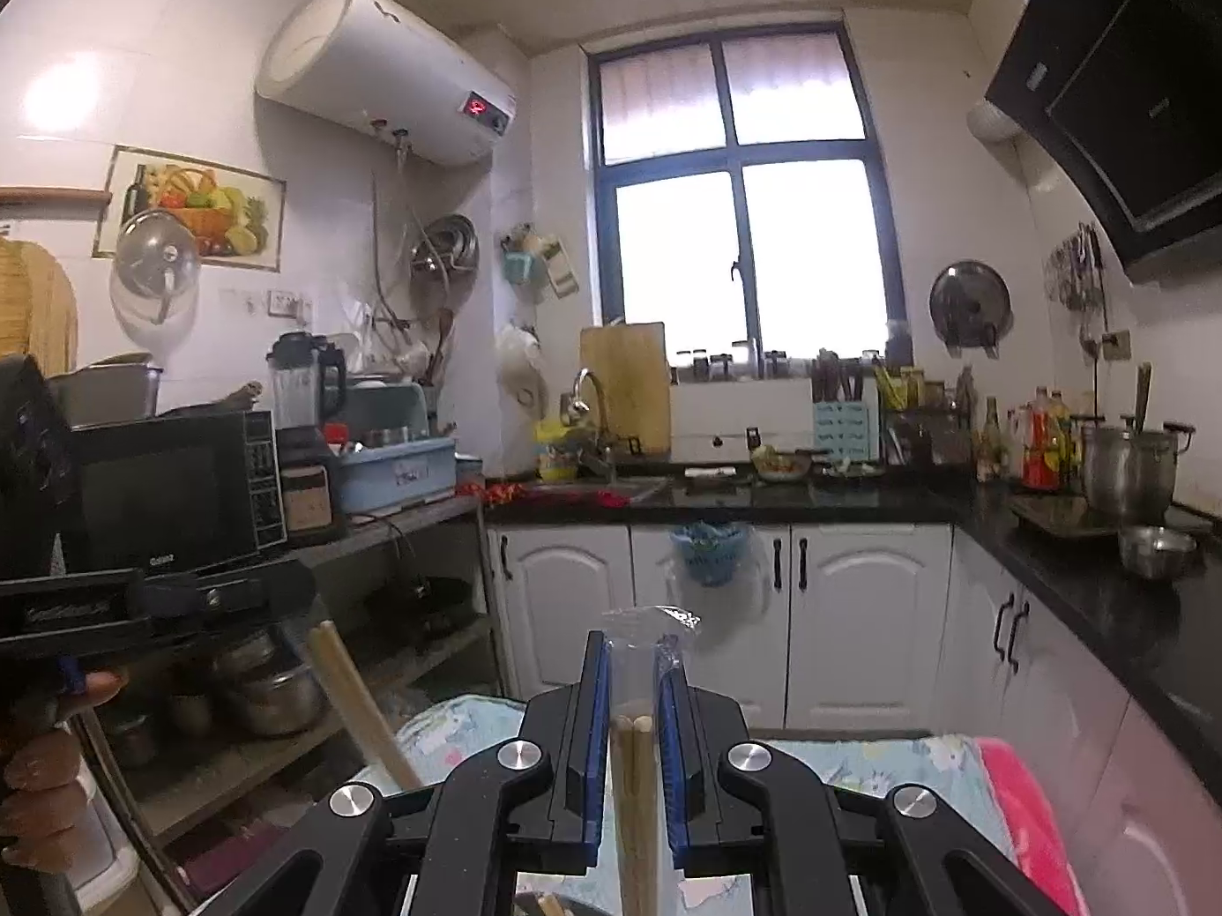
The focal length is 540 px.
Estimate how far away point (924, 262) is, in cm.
150.9
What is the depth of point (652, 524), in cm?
137.3
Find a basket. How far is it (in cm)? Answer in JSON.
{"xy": [712, 553], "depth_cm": 121.8}
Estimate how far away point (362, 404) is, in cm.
128.2
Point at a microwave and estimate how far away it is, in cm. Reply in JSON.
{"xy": [174, 493], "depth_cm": 64.0}
